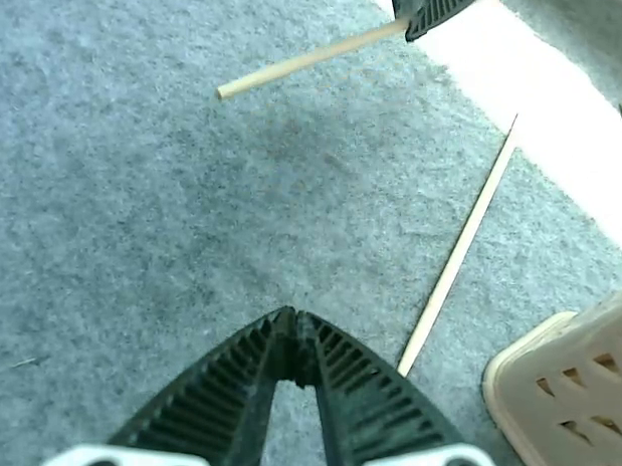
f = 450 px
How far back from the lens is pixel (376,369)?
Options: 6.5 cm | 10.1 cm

10.1 cm

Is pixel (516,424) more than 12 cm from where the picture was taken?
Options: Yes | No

Yes

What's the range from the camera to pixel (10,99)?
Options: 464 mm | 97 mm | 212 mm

212 mm

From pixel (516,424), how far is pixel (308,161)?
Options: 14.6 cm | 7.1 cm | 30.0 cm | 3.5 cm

14.6 cm

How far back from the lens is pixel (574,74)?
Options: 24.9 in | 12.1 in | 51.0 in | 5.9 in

12.1 in

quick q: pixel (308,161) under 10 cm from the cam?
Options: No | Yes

No

